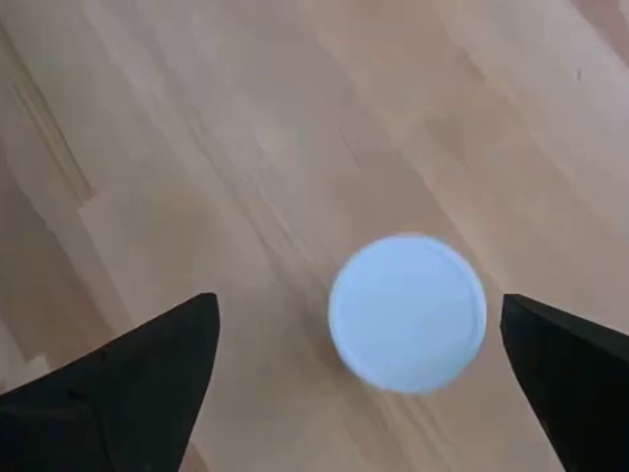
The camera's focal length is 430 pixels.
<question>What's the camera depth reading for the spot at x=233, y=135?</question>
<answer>In this image, the depth of the spot at x=233, y=135 is roughly 188 millimetres.</answer>
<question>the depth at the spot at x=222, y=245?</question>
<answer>The spot at x=222, y=245 is at a depth of 182 millimetres.</answer>
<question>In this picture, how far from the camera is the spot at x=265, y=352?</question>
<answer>The estimated depth of the spot at x=265, y=352 from the camera is 172 millimetres.</answer>
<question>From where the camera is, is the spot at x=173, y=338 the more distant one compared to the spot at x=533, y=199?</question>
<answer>nope</answer>
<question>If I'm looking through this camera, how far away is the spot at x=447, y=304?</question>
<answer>In this image, the depth of the spot at x=447, y=304 is roughly 94 millimetres.</answer>
